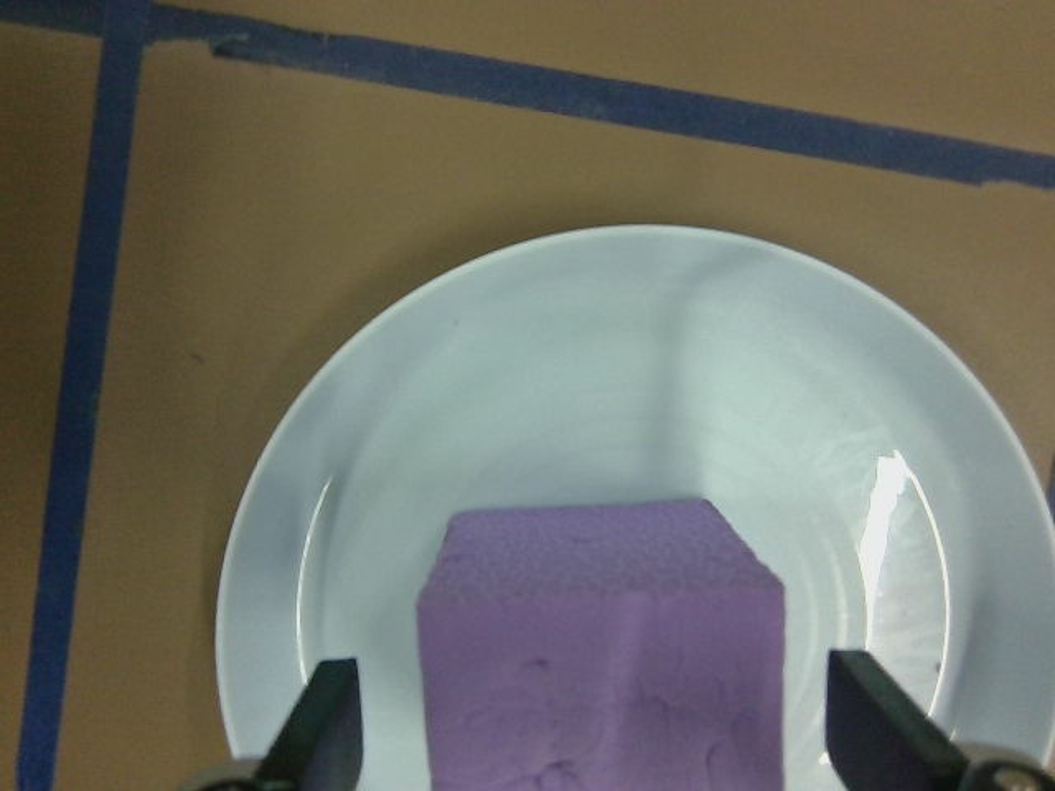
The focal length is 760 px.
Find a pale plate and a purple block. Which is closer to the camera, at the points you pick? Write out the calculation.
Pale plate: pixel (546, 379), depth ≈ 19.2 cm
Purple block: pixel (594, 643), depth ≈ 14.4 cm
Comparison: 14.4 < 19.2
Closer: purple block
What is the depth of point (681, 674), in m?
0.14
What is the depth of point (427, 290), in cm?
18.1
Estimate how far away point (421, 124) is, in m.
0.19
